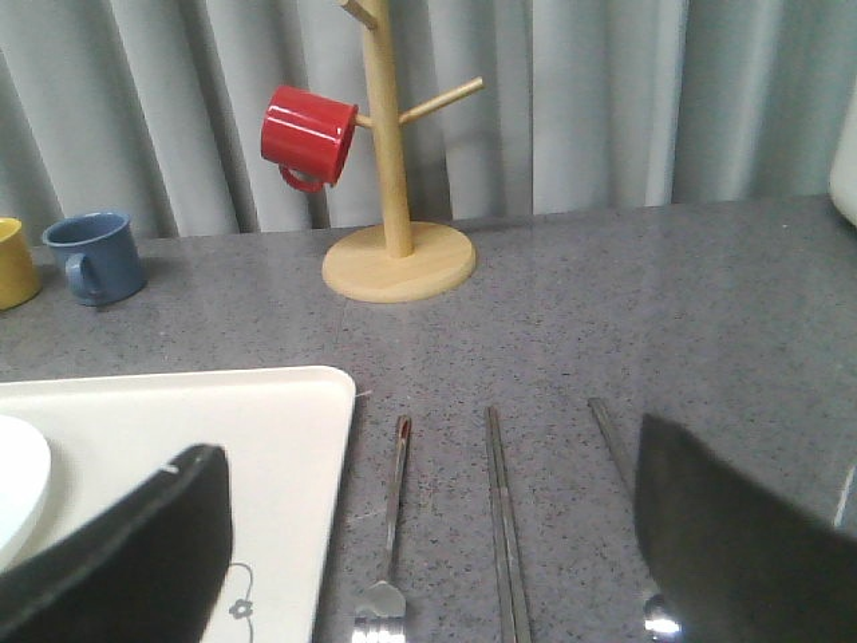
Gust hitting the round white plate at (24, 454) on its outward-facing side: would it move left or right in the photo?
Right.
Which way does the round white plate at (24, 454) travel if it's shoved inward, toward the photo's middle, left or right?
Right.
